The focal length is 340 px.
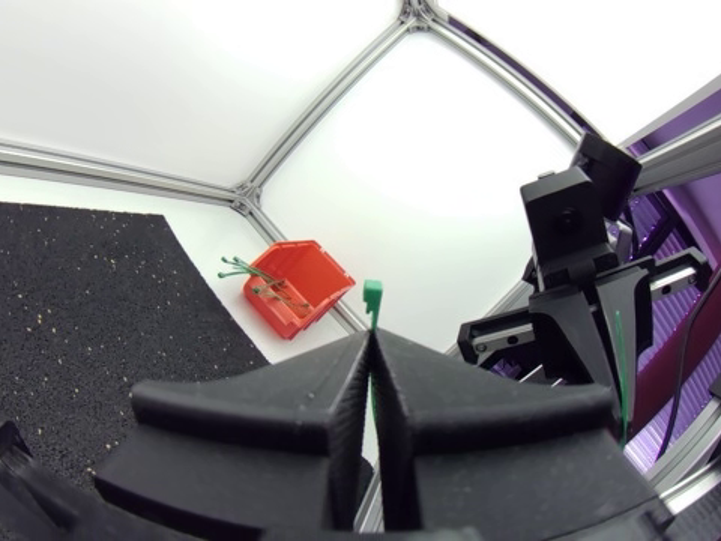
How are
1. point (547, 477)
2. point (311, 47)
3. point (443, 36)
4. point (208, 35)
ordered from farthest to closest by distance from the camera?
1. point (443, 36)
2. point (311, 47)
3. point (208, 35)
4. point (547, 477)

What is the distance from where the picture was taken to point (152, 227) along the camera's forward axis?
521 millimetres

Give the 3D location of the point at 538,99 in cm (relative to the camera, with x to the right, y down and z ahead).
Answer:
(45.2, -42.6, 69.9)

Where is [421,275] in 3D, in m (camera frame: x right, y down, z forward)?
(0.152, 0.014, 0.842)

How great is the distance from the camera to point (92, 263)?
35.4 centimetres

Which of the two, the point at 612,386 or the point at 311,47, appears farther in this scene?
the point at 311,47

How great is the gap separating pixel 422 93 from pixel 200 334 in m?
0.770

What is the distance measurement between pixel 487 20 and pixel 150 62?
2.382 feet

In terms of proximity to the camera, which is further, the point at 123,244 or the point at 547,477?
the point at 123,244

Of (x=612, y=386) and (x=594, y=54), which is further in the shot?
(x=594, y=54)

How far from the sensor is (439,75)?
0.787m

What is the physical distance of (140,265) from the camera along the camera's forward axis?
0.438 m

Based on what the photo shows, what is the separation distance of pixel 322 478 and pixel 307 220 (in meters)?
0.905

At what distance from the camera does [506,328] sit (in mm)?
186

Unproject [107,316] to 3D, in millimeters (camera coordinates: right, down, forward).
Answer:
(-305, 61, 327)

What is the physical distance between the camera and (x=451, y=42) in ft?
2.501

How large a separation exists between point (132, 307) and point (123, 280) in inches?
1.84

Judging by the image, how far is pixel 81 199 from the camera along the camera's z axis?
41.9 cm

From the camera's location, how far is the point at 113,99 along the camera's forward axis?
1.350 ft

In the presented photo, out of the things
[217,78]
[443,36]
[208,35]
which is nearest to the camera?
[208,35]

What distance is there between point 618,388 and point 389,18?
0.985 meters

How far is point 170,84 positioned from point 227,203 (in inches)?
16.45

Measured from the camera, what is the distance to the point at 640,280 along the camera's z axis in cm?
12.6
